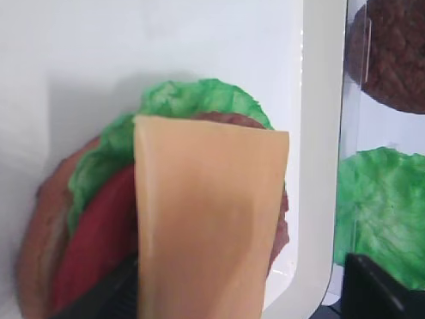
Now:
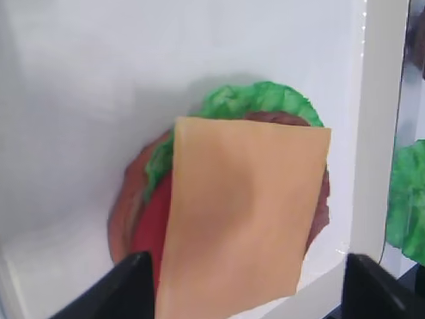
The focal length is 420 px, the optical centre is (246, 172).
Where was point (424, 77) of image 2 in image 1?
[361, 87]
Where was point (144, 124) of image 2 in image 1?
[62, 130]
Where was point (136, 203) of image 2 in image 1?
[57, 232]
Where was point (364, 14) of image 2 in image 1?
[302, 16]
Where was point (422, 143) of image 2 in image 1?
[361, 154]
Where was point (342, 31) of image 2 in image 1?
[281, 35]
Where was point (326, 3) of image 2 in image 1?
[266, 2]
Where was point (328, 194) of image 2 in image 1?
[286, 208]
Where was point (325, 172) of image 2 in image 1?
[284, 182]
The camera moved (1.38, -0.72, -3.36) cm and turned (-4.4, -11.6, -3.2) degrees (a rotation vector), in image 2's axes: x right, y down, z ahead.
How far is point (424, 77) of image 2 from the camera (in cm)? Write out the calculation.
Match in image 1: (361, 87)
Lens distortion: small
With the camera's turn undone = (361, 87) rotated by (4.4, 11.6, 3.2) degrees = (469, 54)
Parallax in x = 469 - 424 = 45 px
Pixels from centre = 469 - 246 = 223 px
Depth = (focal length * move right - pixels from centre * move ahead) / parallax = (420 * 1.38 - 223 * (-3.36)) / 45 = (579.6 - (-749.28)) / 45 = 1328.88 / 45 = 29.5 cm
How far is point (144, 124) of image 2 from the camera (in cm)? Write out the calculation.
Match in image 1: (62, 130)
Lens distortion: small
With the camera's turn undone = (62, 130) rotated by (4.4, 11.6, 3.2) degrees = (158, 93)
Parallax in y = 93 - 124 = -31 px
Pixels from centre = 93 - 172 = -79 px
Depth = (focal length * move down - pixels from centre * move ahead) / parallax = (420 * (-0.72) - (-79) * (-3.36)) / (-31) = (-302.4 - 265.44) / (-31) = -567.84 / (-31) = 18.3 cm
